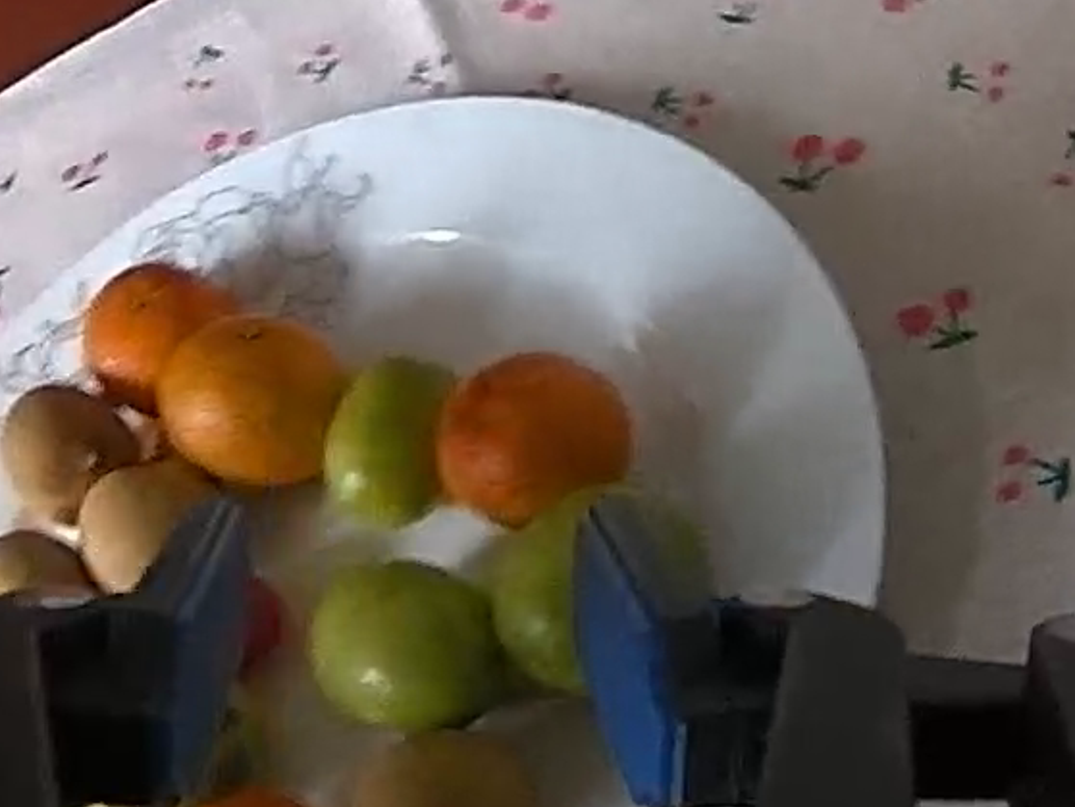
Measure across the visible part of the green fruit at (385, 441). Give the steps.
Actual size ~ 2.9 cm
Edges: (374, 523), (397, 358)
Apparent size = sqrt((397 - 374)**2 + (523 - 358)**2) = 167 px
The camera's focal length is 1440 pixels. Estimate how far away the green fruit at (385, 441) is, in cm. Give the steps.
Distance from the camera = focal length * actual size / apparent size = 1440 * 2.9 / 167 = 25.0 cm
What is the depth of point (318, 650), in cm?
21.9
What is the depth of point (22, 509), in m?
0.29
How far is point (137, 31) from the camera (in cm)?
38.6
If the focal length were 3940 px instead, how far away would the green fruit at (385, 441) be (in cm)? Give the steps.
Distance from the camera = focal length * actual size / apparent size = 3940 * 2.9 / 167 = 68.4 cm
